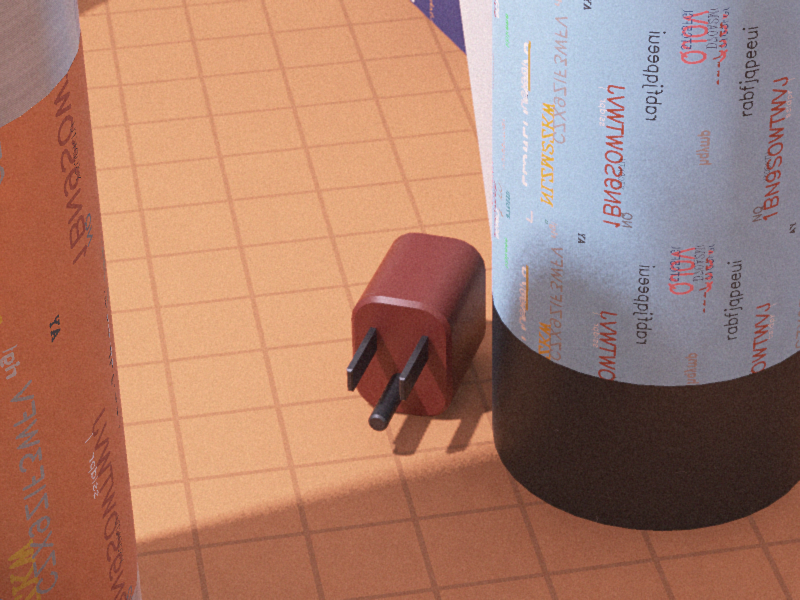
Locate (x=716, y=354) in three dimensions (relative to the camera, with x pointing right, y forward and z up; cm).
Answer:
(6.7, 49.9, -1.2)

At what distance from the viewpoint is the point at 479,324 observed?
1.875 ft

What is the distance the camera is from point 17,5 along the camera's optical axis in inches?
14.24

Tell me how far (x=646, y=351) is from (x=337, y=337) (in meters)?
0.116

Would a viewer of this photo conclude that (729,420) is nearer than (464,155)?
Yes

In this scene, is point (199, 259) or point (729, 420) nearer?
point (729, 420)

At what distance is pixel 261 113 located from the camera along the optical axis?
0.689m

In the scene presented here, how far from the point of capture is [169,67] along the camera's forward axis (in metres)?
0.715

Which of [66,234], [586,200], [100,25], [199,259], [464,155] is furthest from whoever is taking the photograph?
[100,25]

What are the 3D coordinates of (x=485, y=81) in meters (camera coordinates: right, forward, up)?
(0.021, 0.573, 0.053)

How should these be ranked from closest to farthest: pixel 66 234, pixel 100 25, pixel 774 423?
pixel 66 234 → pixel 774 423 → pixel 100 25

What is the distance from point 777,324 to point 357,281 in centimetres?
14.4

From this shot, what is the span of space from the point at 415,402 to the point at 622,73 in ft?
0.410

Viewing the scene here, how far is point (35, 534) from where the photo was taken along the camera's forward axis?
1.337 ft

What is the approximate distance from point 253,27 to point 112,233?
12.6cm

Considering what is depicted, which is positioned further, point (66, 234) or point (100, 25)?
point (100, 25)

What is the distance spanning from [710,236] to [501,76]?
0.181 feet

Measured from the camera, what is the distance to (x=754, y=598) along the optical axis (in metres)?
0.504

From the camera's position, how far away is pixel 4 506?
399 millimetres

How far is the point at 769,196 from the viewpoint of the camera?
0.481 meters

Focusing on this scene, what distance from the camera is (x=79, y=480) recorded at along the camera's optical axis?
41.4 cm

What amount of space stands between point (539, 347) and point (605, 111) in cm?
6.5

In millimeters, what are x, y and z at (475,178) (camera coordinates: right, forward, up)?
(21, 655, 34)
